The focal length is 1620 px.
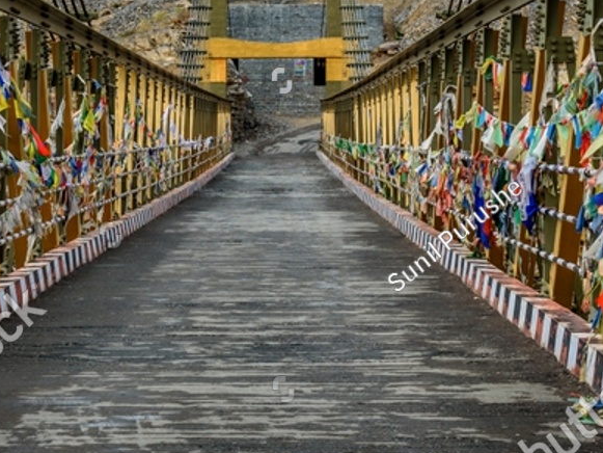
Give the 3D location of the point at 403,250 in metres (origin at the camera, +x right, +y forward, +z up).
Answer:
(0.85, 13.52, -0.20)

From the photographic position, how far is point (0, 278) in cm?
917

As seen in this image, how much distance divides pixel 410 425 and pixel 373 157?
1671 cm

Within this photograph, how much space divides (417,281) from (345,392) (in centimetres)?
452

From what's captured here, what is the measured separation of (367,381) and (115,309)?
9.53ft

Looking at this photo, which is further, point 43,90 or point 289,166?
point 289,166

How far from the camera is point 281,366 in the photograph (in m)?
6.89

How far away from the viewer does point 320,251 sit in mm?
13429

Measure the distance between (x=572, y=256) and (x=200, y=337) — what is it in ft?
5.97

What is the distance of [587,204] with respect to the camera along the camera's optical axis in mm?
6297

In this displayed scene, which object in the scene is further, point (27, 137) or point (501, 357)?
point (27, 137)

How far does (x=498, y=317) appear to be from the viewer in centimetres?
860

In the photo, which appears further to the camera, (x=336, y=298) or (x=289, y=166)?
(x=289, y=166)

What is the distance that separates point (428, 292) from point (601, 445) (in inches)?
191

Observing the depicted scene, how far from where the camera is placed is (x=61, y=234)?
39.4 ft

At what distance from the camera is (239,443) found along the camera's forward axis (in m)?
5.18

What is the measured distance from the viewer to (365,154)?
24133 millimetres

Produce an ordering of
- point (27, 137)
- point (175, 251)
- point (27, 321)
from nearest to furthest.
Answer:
point (27, 321)
point (27, 137)
point (175, 251)

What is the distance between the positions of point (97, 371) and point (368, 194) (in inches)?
599

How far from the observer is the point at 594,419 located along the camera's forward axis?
554cm

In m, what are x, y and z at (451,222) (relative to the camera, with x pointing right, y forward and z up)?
(1.15, 12.40, 0.03)

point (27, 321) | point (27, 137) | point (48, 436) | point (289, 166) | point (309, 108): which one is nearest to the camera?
point (48, 436)

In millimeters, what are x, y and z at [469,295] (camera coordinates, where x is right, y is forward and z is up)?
(1004, 9734, -410)
